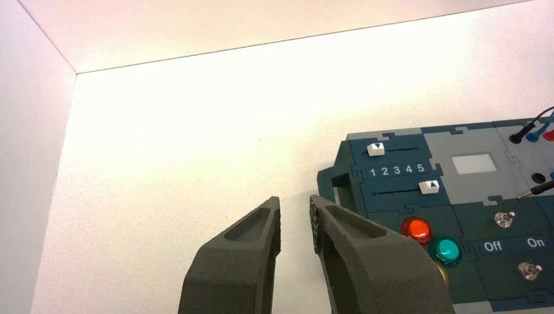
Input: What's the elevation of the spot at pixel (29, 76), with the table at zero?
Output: 9.1 centimeters
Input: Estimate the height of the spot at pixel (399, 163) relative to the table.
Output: 8.5 centimeters
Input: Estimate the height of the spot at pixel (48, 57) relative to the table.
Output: 7.1 centimeters
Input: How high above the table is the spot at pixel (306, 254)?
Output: 0.0 centimeters
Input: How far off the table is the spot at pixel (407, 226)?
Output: 9.0 centimeters
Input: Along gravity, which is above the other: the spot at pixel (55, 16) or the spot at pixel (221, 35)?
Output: the spot at pixel (55, 16)
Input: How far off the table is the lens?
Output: 40.0 centimeters
